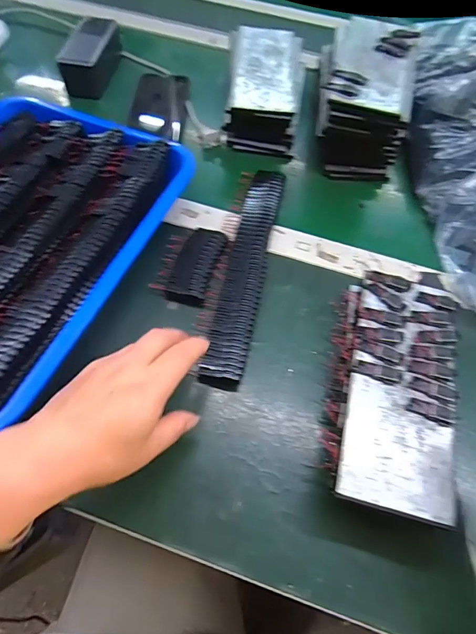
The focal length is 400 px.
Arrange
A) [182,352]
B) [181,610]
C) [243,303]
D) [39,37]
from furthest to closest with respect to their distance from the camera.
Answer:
[39,37], [181,610], [243,303], [182,352]

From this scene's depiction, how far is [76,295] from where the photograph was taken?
0.364 meters

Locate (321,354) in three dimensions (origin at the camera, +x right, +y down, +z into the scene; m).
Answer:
(0.078, 0.035, 0.379)

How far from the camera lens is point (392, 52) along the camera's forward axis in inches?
18.88

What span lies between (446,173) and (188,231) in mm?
322

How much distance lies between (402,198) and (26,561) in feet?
1.773

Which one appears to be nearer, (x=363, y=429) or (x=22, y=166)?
(x=363, y=429)

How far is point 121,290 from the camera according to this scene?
15.12 inches

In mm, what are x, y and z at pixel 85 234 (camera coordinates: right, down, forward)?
(-145, -78, 385)

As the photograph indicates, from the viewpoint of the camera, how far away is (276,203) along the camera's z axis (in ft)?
1.538

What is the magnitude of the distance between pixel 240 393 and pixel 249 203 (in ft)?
0.748

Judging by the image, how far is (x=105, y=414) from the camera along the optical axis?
0.802 ft

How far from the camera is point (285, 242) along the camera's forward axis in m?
0.449

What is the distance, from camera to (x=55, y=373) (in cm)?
31.9

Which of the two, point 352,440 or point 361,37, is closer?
point 352,440

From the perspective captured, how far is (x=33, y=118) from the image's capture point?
1.551 ft

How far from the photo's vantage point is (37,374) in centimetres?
30.9

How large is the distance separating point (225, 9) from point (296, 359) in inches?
36.15

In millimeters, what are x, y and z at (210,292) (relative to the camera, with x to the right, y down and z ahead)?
(-27, -25, 403)

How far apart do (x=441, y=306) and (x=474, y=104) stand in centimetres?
31.5

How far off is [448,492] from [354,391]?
0.091 meters

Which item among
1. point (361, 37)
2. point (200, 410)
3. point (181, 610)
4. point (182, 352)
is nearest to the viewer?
point (182, 352)

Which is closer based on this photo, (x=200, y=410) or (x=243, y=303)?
(x=200, y=410)
